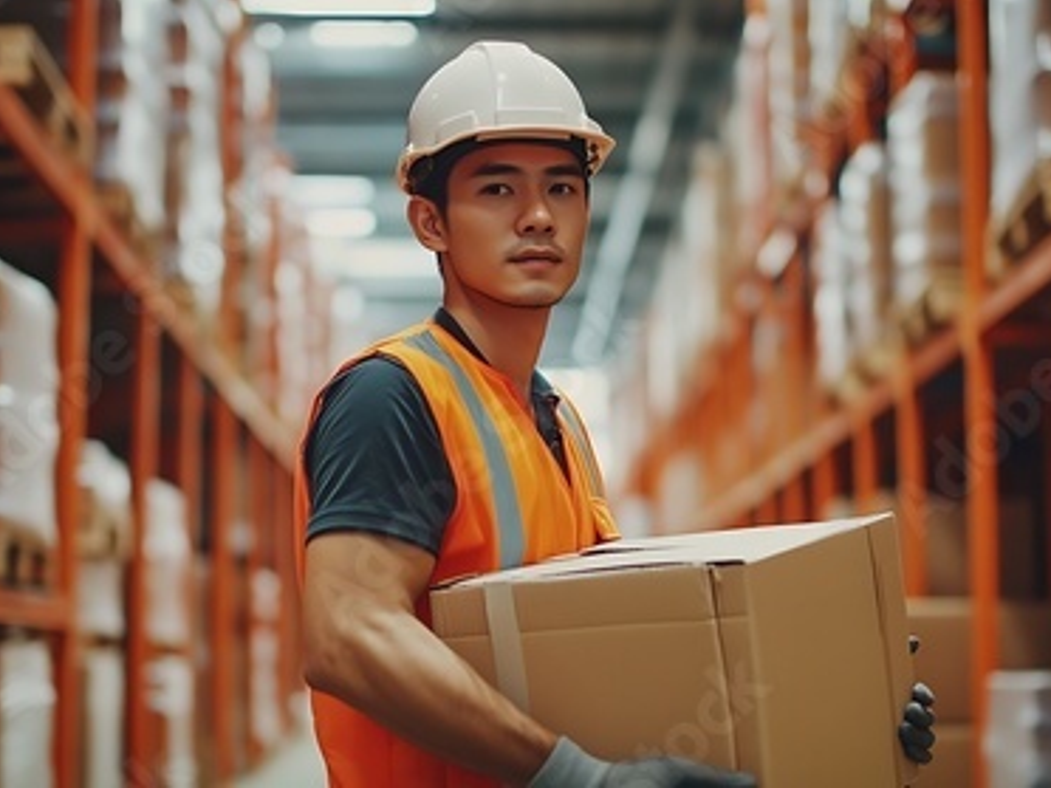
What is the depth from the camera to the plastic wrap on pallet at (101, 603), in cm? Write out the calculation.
Edges: (101, 558), (101, 636)
Physical span across the line of sight ~ 31.0 cm
Span in pixels = 636 - 558 = 78 px
Focal length ~ 1800 px
Depth = focal length * physical span / span in pixels = 1800 * 31.0 / 78 = 715.4 cm
